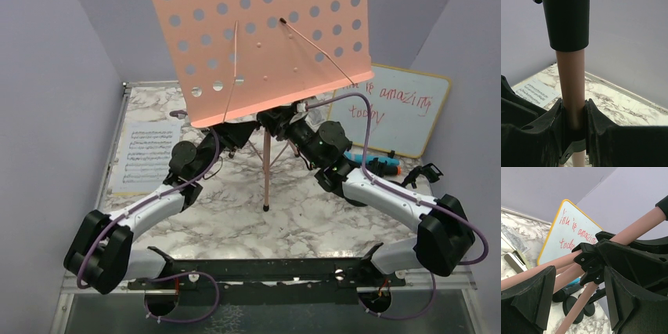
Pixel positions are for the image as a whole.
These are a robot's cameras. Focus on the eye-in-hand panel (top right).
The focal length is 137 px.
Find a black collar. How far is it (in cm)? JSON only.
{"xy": [567, 24], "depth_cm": 6.9}
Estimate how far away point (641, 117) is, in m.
0.520
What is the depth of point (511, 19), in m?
0.596
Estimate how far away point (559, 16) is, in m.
0.066
